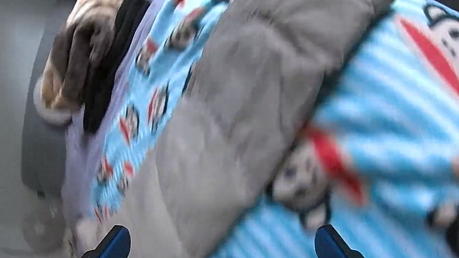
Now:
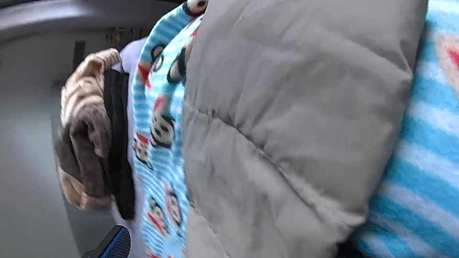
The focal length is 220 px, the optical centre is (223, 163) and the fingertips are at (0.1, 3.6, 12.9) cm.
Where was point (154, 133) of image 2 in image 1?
[174, 37]
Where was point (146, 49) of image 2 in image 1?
out of view
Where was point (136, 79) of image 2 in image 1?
out of view
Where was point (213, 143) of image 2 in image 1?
[246, 30]
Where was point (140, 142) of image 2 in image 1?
[147, 50]
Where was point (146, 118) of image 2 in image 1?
[165, 30]
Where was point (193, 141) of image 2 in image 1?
[225, 33]
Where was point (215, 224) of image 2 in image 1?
[214, 94]
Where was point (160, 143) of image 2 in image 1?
[174, 47]
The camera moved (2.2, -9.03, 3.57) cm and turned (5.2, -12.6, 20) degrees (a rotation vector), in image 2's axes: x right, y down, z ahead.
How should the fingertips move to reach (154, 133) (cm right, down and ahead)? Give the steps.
Same point in image 1: (174, 37)
Lens distortion: too large to triangulate
Depth by eye ≈ 24.0 cm
Right of the camera ≈ -7.8 cm
Down from the camera ≈ -3.5 cm
From the fingertips = (right, down, depth) − fingertips = (-7.8, -3.5, 24.0) − (0.1, 3.6, 12.9) = (-7.9, -7.1, 11.1) cm
Between the fingers? no
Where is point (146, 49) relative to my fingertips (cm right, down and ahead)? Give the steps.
Same point in image 1: out of view, so can't triangulate
Depth by eye ≈ 25.2 cm
Right of the camera ≈ -10.3 cm
Down from the camera ≈ -15.3 cm
From the fingertips = (right, down, depth) − fingertips = (-10.3, -15.3, 25.2) − (0.1, 3.6, 12.9) = (-10.4, -18.9, 12.3) cm
Between the fingers? no
